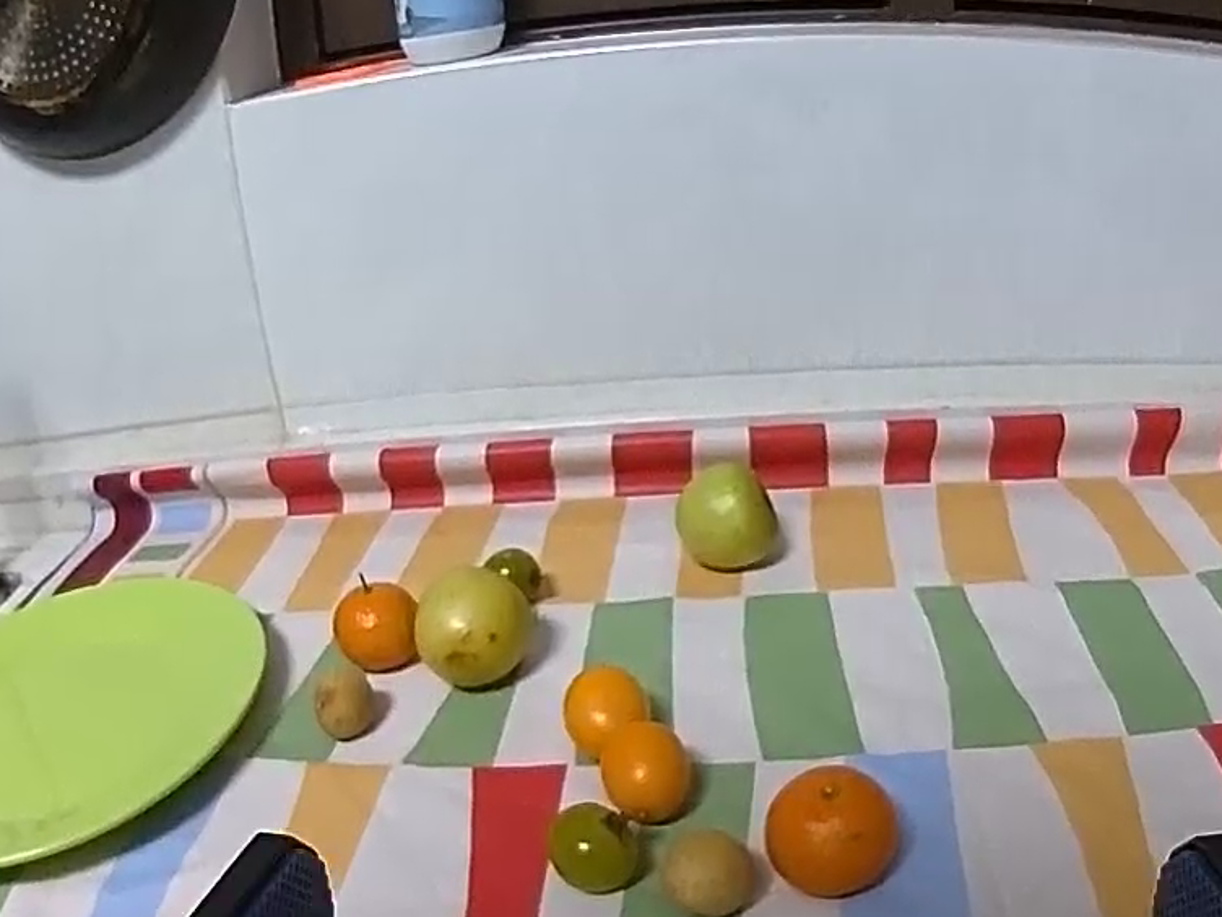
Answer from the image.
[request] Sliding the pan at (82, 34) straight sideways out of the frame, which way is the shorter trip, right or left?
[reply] Left.
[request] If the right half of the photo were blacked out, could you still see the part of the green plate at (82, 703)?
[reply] Yes.
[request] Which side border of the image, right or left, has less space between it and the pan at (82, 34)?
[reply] Left.
